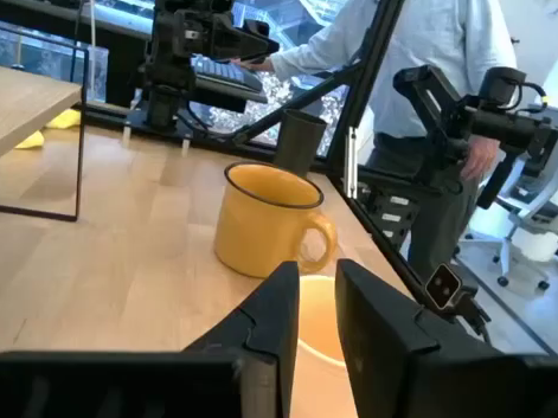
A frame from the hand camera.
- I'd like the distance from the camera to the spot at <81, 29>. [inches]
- 36.8 in
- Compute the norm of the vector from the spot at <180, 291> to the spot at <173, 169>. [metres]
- 0.313 m
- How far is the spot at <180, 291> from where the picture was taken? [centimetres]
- 37.2 cm
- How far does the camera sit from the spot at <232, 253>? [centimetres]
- 42.0 cm
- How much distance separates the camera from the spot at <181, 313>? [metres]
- 0.347 m
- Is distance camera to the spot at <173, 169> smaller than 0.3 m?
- nope
